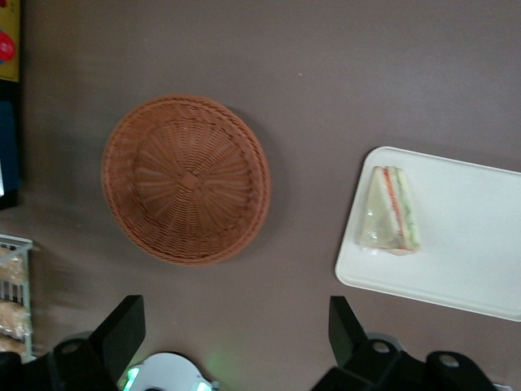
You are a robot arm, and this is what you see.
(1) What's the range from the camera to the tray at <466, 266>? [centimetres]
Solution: approximately 57.0 centimetres
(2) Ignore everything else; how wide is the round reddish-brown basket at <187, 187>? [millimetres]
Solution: approximately 290 millimetres
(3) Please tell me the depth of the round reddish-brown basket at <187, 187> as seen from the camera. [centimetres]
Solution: approximately 57.8 centimetres
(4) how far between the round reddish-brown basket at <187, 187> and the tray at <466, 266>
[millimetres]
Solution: approximately 527 millimetres
